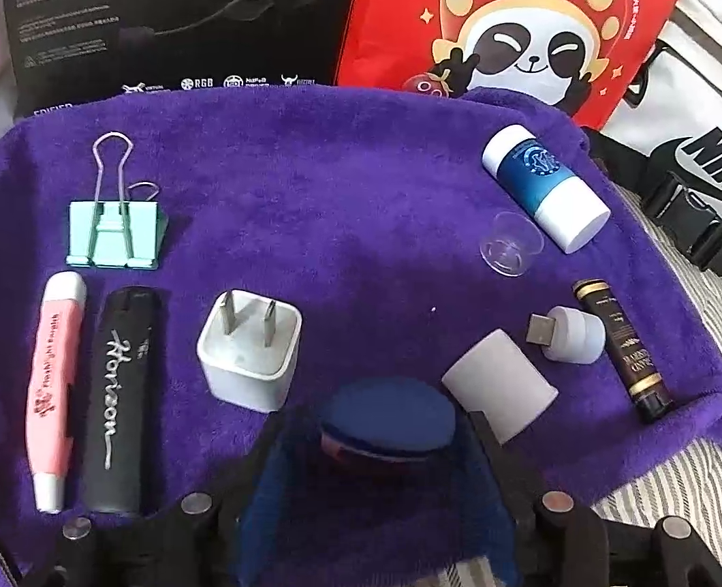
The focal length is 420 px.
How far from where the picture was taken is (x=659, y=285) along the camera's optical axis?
181 mm

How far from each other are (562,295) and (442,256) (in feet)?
0.22

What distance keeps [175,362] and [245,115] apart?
0.13 m

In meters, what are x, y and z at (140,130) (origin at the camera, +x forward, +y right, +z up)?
(0.176, -0.109, 0.081)

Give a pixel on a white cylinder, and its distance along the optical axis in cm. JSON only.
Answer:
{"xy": [500, 380], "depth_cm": 12.8}

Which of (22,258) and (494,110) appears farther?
(494,110)

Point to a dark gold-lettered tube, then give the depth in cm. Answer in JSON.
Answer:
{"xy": [629, 350], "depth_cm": 17.0}

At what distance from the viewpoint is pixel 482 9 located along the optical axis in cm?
20.0

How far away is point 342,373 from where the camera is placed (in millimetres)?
147

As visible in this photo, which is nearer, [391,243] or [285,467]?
[285,467]

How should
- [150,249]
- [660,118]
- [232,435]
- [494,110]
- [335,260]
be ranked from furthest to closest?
1. [660,118]
2. [494,110]
3. [335,260]
4. [150,249]
5. [232,435]

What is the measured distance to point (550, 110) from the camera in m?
0.23

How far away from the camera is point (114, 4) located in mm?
157

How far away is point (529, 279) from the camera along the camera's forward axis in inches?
7.67

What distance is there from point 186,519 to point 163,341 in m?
0.08

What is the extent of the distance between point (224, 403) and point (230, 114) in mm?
140

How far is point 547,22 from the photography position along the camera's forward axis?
208 millimetres

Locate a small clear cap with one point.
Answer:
[509, 244]

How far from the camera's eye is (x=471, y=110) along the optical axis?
8.84 inches

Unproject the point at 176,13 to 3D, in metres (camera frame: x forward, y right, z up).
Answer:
(0.177, -0.103, 0.155)
